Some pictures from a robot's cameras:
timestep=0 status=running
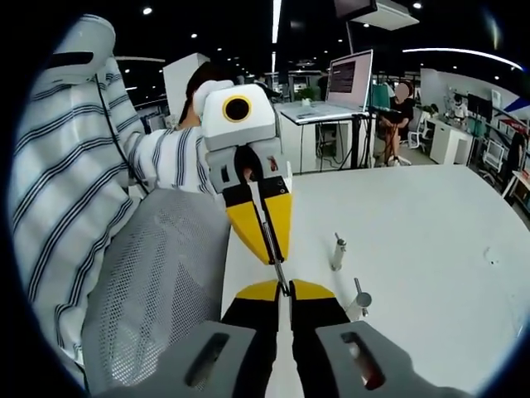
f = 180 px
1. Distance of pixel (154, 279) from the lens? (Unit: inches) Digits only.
7.5
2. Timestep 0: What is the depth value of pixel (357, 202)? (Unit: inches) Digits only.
15.4
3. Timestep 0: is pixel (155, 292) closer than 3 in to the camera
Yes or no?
no
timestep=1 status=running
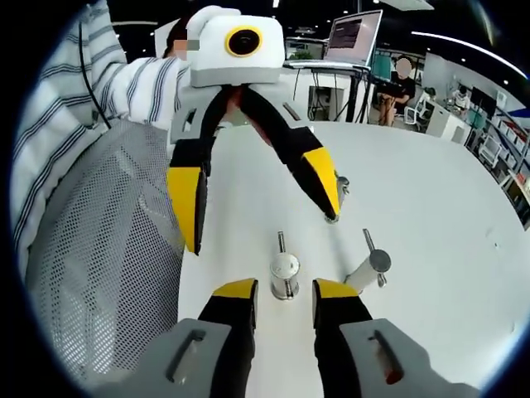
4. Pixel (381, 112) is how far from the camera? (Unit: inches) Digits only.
62.8
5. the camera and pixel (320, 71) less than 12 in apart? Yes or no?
no
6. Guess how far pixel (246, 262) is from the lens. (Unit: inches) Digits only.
7.0
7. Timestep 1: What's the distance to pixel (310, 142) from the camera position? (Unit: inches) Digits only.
4.7
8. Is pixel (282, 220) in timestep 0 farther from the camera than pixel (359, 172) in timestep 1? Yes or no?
no
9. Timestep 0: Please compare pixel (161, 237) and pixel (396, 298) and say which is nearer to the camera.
pixel (396, 298)
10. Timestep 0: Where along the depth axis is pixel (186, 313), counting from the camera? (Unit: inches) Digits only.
8.0
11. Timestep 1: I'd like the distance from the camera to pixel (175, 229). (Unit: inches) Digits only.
8.9
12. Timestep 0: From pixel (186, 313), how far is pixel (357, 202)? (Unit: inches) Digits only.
16.4
